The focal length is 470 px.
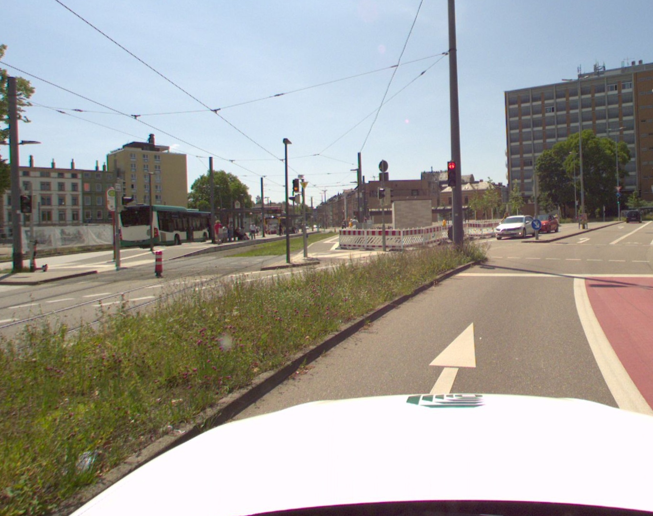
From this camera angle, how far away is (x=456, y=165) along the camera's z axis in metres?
14.4

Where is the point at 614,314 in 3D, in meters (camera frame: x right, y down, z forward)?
(4.34, 0.89, 6.35)

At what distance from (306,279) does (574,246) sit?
629 inches

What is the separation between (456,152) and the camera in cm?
1445

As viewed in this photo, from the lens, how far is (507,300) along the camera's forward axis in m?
8.00

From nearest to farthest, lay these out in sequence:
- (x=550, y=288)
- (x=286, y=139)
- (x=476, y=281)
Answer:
1. (x=550, y=288)
2. (x=476, y=281)
3. (x=286, y=139)

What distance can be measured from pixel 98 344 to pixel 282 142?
1305cm

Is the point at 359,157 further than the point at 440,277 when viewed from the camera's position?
Yes

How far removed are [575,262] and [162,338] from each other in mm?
11952

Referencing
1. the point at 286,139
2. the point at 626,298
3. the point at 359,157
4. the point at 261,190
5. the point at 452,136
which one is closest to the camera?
the point at 626,298

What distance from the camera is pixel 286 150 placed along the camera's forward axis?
18225mm

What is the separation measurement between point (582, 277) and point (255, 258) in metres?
16.6

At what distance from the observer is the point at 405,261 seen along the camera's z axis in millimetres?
11062

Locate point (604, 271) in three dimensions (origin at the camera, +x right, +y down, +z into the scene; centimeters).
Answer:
(732, 40, 1107)

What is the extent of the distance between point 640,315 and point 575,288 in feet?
8.99

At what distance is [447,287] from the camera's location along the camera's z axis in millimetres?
9756

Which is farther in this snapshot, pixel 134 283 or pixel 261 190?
pixel 261 190

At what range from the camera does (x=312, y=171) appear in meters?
21.6

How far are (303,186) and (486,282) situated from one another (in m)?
12.8

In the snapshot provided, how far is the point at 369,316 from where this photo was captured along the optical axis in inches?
276

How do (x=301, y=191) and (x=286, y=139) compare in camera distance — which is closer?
(x=286, y=139)

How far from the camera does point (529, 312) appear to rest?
22.6ft

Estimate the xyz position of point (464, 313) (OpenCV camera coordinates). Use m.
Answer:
(2.18, 0.87, 7.09)
